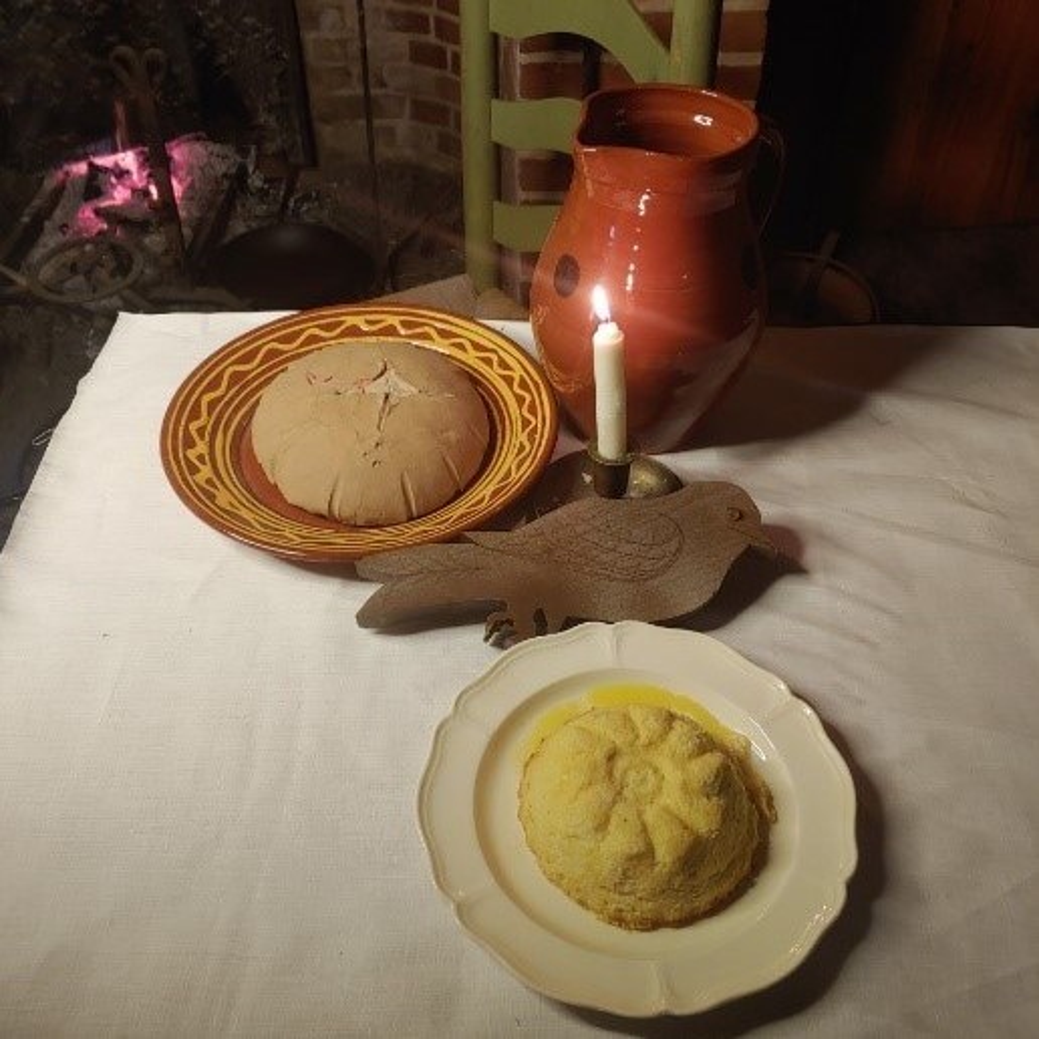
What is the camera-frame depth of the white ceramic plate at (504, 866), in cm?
63.3
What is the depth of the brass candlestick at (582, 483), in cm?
88.8
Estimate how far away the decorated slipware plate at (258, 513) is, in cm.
92.7
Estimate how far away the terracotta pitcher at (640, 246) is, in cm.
85.4
